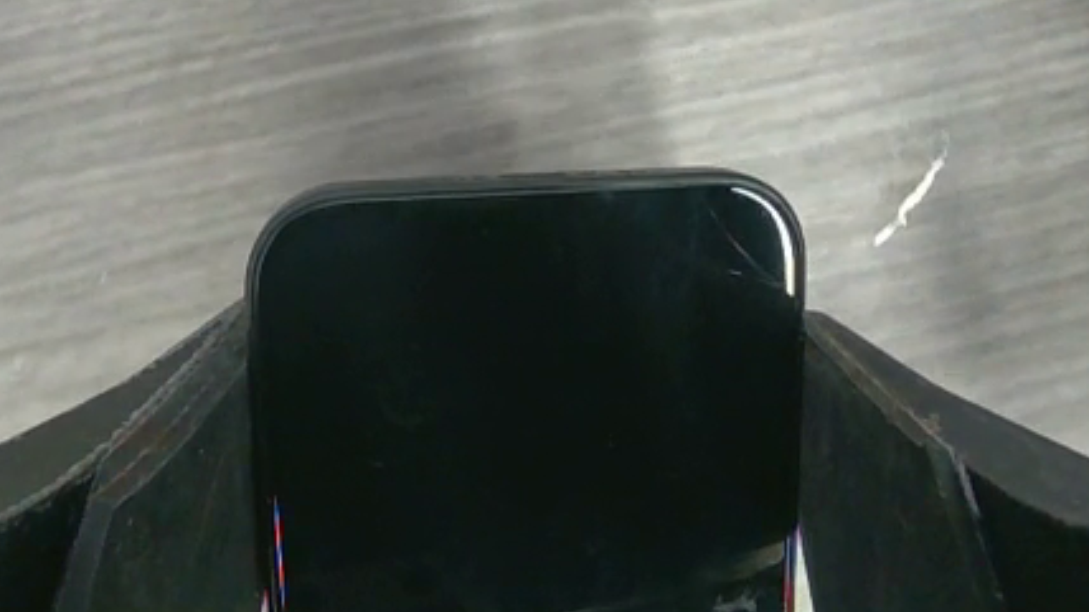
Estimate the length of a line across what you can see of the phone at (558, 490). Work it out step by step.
Actual size ≈ 6.9 cm
Opposite edges: (257, 490), (795, 490)
Apparent size = 795 − 257 = 538 px
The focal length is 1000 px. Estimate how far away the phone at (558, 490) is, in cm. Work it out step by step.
Depth = focal length × actual size / apparent size = 1000 × 6.9 / 538 = 12.8 cm
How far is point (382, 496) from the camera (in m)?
0.12
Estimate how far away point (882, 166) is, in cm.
20.0
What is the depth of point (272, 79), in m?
0.18
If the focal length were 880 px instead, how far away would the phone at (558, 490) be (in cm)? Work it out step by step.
Depth = focal length × actual size / apparent size = 880 × 6.9 / 538 = 11.3 cm
